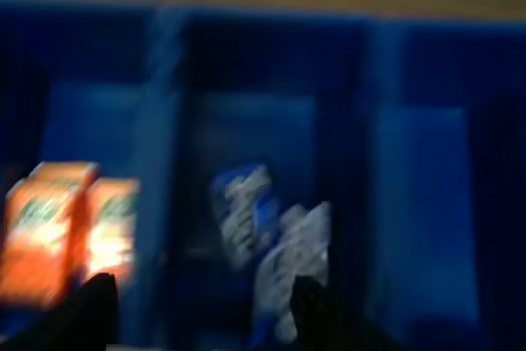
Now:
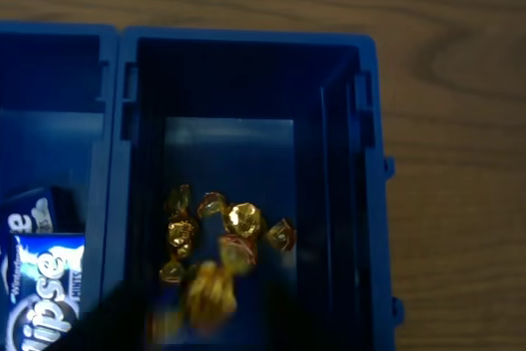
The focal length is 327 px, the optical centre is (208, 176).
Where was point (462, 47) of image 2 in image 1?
out of view
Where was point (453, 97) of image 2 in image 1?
out of view
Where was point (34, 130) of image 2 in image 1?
[228, 112]
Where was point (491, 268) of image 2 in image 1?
out of view
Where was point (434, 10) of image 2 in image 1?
out of view
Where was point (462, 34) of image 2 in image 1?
out of view
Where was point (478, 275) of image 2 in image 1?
out of view
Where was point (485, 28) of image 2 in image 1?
out of view
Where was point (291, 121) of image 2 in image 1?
[458, 110]
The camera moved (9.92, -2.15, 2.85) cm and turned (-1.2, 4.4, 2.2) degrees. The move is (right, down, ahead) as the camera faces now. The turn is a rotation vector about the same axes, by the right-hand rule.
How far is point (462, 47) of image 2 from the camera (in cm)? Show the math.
Match in image 1: out of view, so can't triangulate
Depth by eye ≈ 22.5 cm
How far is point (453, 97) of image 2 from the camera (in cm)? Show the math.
Match in image 1: out of view, so can't triangulate
Depth by eye ≈ 21.8 cm
